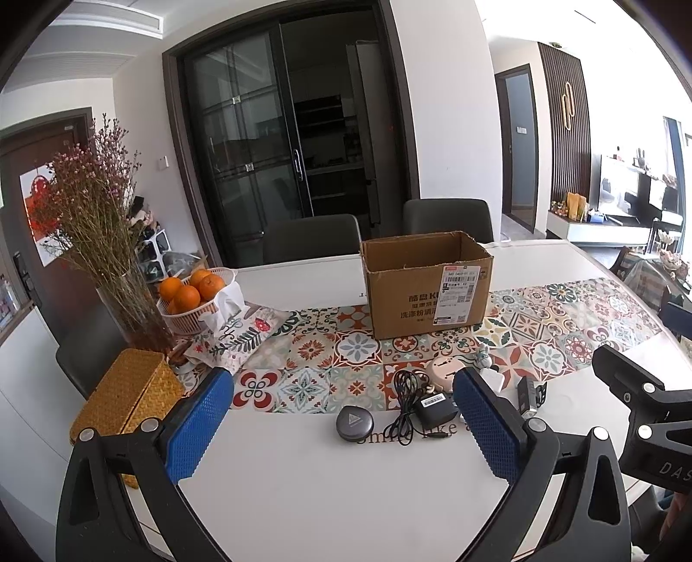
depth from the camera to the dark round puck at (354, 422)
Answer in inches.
Close to 13.5in.
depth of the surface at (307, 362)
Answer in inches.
Close to 19.5in.
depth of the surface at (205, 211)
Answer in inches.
Close to 67.7in.
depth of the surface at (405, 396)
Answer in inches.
Close to 14.6in.
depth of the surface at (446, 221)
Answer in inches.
Close to 38.5in.
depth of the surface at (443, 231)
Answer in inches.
Close to 38.8in.
